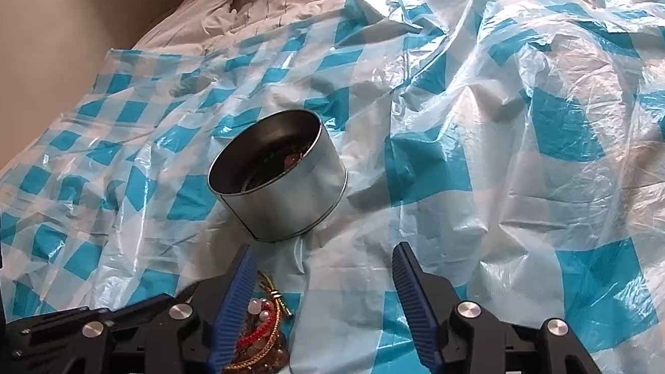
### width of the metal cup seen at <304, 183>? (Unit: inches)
I'd estimate 3.4 in.

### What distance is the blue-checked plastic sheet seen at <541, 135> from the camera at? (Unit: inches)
Somewhere near 6.0 in.

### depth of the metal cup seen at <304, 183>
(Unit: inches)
Maybe 8.0 in.

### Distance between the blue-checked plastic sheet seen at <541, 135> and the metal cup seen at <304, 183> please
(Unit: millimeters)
roughly 153 mm

